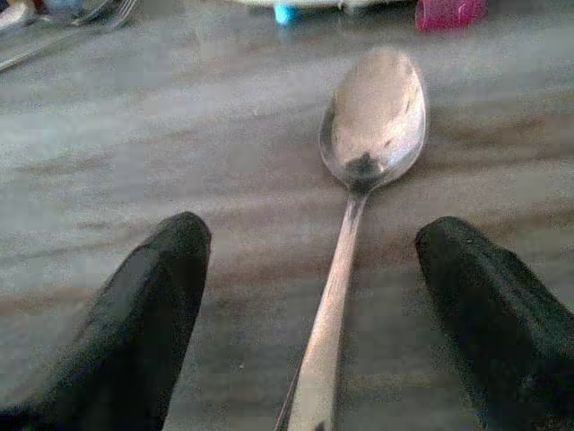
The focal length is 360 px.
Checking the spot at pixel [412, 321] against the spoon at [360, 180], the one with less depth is the spot at pixel [412, 321].
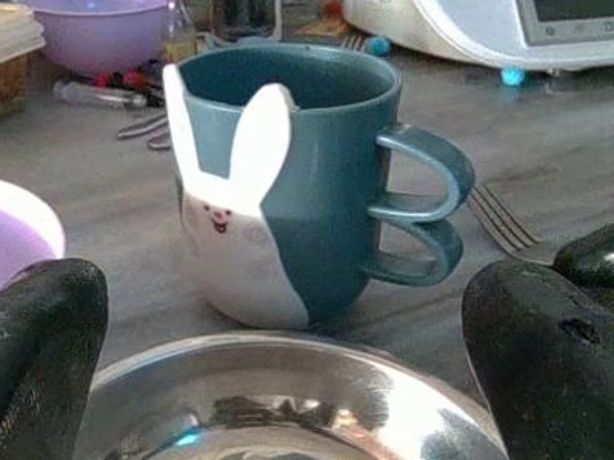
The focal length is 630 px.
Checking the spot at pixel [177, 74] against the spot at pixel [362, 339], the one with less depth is the spot at pixel [177, 74].
